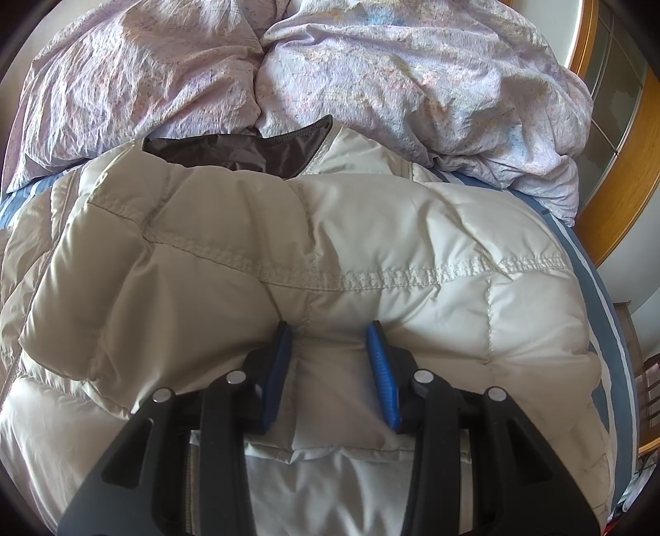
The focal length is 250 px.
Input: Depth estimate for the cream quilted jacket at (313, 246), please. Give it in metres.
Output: 0.123 m
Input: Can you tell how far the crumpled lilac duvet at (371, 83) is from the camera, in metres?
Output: 0.205 m
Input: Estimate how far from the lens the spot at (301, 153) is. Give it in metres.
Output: 0.209 m
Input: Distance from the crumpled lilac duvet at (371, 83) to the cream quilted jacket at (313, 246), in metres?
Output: 0.203 m
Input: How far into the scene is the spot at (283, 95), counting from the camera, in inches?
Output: 8.8 in
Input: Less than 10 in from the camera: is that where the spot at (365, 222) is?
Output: yep
